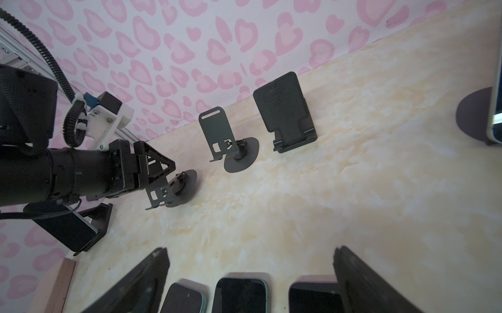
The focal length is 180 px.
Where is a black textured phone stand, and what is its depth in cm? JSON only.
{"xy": [279, 99], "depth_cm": 26.5}
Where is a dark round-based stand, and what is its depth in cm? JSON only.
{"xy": [238, 163], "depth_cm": 34.8}
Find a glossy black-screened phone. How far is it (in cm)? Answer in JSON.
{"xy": [312, 297], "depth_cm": 16.6}
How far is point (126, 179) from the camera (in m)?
0.230
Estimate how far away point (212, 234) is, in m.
0.279
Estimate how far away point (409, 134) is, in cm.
21.7
